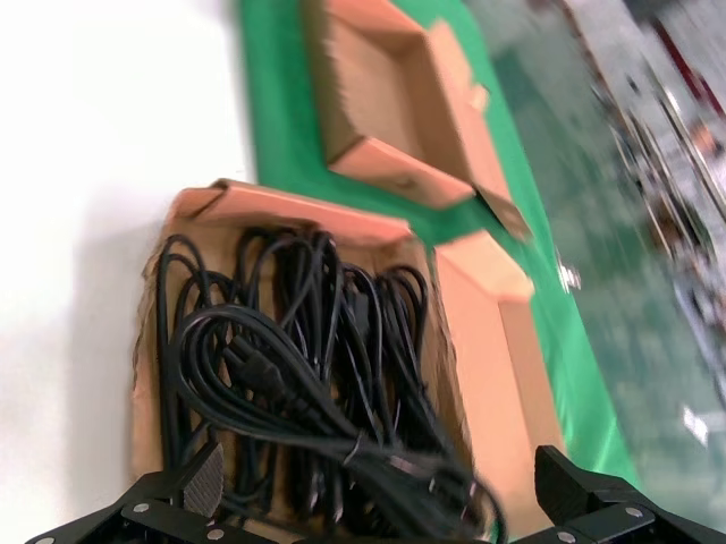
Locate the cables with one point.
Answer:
(294, 350)

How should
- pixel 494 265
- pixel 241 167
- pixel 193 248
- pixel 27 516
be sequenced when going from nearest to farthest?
pixel 27 516 → pixel 193 248 → pixel 241 167 → pixel 494 265

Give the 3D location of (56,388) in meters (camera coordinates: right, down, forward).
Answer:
(-0.155, 0.058, 0.221)

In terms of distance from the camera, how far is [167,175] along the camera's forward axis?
0.32m

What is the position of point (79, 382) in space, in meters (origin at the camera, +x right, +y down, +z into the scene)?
(-0.148, 0.057, 0.229)

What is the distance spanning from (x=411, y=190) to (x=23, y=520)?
15.50 inches

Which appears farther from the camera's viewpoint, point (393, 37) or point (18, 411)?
point (393, 37)

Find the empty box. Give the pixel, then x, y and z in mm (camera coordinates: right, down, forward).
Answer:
(398, 102), at (45, -228, 592)

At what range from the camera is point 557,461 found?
0.432 ft

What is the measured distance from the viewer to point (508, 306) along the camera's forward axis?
538 millimetres

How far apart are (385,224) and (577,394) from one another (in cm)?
42.9

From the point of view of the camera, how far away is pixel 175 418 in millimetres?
229

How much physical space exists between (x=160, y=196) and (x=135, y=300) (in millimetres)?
81

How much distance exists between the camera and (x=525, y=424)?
0.48 meters

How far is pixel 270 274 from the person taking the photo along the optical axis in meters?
0.31

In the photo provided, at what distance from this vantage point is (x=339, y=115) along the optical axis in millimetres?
411

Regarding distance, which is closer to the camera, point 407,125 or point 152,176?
point 152,176

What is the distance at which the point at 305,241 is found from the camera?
0.32 m

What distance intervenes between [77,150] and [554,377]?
56.9 cm
